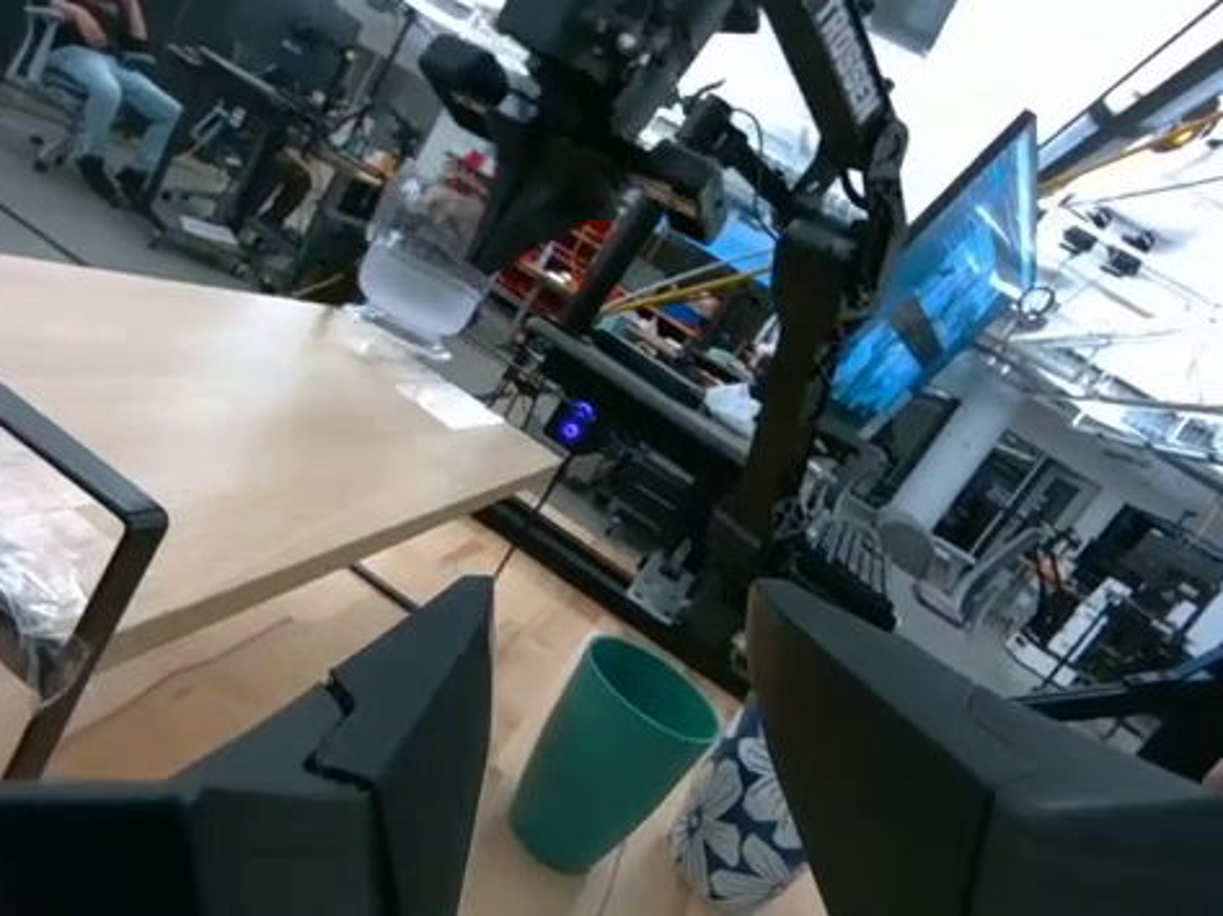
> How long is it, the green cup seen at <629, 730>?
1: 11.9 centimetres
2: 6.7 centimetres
1: 11.9 centimetres
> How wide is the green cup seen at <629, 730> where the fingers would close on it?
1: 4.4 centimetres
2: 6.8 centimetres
2: 6.8 centimetres
